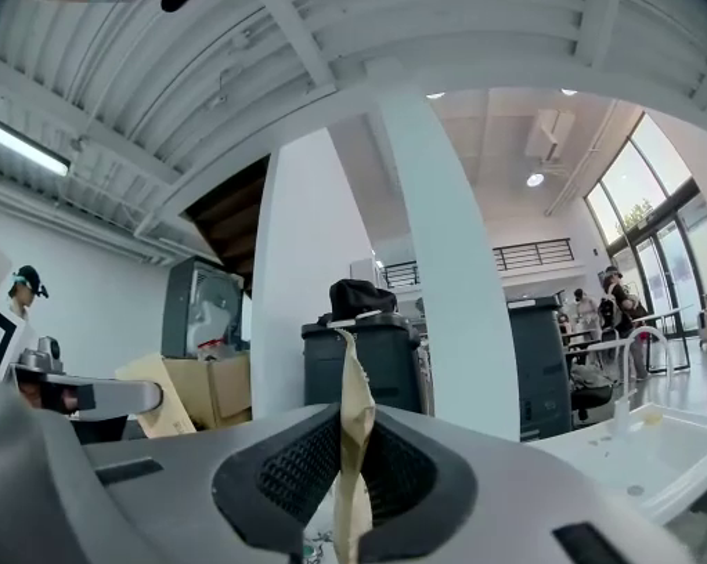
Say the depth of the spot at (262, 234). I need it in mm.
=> Roughly 1141mm from the viewpoint.
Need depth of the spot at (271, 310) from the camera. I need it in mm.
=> Depth: 1042mm.
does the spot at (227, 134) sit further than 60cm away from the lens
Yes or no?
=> yes
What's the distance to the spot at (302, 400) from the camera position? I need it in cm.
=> Estimated at 109cm.
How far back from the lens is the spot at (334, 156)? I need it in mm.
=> About 2537mm from the camera.
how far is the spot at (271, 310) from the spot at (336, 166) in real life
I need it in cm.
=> Approximately 228cm.
